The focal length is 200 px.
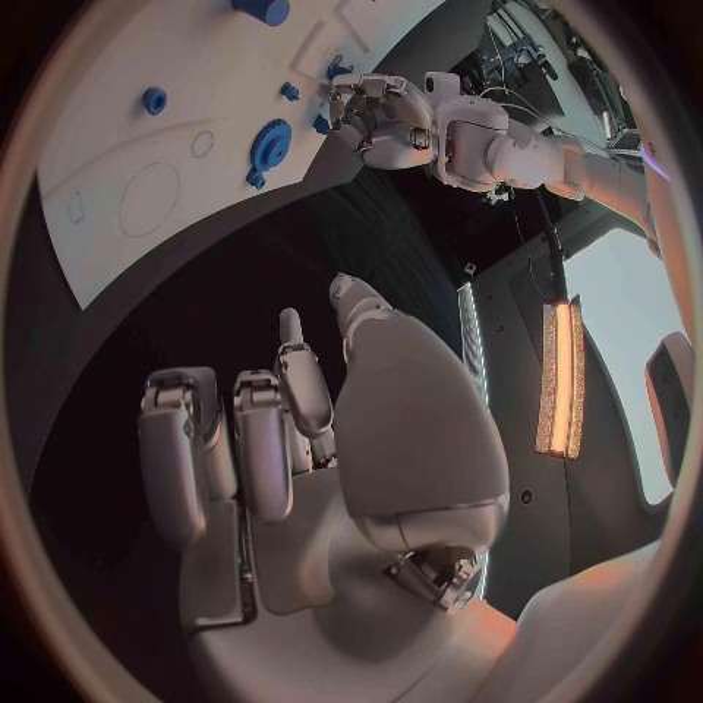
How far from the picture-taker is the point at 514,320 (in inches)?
60.78

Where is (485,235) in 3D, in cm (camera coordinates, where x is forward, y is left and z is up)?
(207.4, -185.3, 124.0)

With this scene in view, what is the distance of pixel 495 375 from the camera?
1.469m

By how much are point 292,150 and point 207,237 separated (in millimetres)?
179

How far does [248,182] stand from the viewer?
0.216 meters

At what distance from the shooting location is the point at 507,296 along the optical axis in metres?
1.762

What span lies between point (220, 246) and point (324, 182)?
14.68 inches

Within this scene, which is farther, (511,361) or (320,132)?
(511,361)

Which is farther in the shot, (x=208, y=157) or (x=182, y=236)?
(x=182, y=236)

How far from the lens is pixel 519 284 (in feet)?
5.457

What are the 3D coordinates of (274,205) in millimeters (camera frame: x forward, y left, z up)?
(395, 164, 270)

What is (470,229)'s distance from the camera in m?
2.145

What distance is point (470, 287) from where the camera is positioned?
8.036 feet

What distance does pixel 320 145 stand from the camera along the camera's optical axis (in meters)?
0.293

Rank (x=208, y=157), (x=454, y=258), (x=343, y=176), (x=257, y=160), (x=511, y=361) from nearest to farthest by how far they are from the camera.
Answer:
1. (x=208, y=157)
2. (x=257, y=160)
3. (x=343, y=176)
4. (x=511, y=361)
5. (x=454, y=258)

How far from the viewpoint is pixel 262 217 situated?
38.4 cm

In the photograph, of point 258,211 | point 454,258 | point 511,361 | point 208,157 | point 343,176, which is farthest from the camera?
point 454,258

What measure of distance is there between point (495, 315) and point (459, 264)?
100.7 cm

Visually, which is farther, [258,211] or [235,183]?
[258,211]

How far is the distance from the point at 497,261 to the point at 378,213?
2.000 m

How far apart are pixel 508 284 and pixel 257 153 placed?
8.627 ft

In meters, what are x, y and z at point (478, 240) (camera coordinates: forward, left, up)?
(2.182, -1.798, 1.206)

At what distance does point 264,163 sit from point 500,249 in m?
3.007
